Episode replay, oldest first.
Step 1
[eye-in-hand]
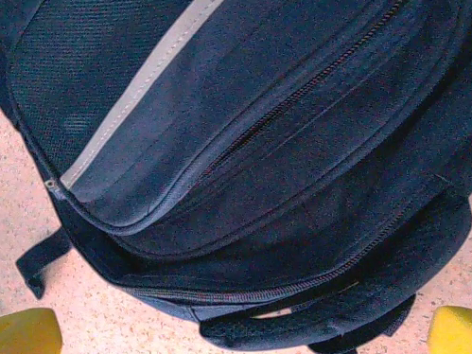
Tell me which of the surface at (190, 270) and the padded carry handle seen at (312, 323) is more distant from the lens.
surface at (190, 270)

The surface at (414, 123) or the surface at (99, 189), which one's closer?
surface at (414, 123)

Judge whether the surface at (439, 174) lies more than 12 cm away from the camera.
yes

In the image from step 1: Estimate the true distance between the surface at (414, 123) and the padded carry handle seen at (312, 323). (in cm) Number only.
10.5

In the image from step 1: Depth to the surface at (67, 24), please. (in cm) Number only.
22.1

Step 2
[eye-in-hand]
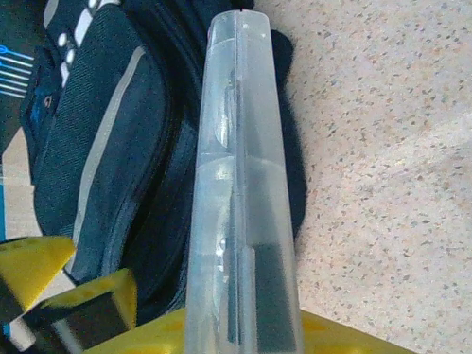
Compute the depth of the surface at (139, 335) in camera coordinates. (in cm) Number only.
7.4

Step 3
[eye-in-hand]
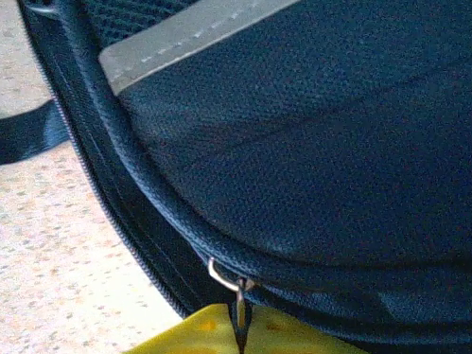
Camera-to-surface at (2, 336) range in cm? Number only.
20.7

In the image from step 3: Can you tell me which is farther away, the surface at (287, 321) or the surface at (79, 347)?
surface at (79, 347)

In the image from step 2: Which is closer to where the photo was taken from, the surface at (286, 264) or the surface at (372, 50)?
surface at (286, 264)

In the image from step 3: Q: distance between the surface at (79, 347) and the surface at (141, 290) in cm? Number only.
5.1

